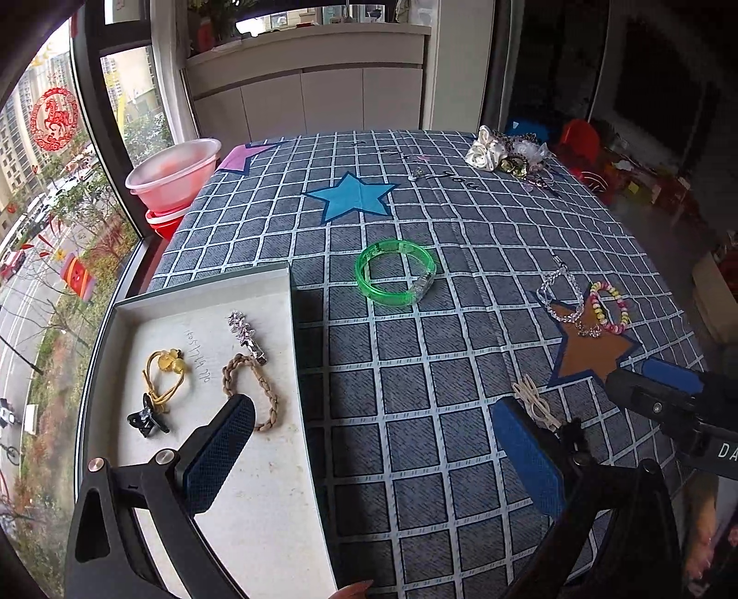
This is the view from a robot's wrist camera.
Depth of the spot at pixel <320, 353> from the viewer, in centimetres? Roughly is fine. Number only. 22
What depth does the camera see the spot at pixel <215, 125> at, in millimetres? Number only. 1009
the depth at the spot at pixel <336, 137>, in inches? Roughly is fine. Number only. 20
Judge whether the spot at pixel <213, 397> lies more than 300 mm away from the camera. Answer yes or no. no
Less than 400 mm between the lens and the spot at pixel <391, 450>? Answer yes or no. yes
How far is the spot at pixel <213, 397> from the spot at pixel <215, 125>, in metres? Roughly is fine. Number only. 1.44
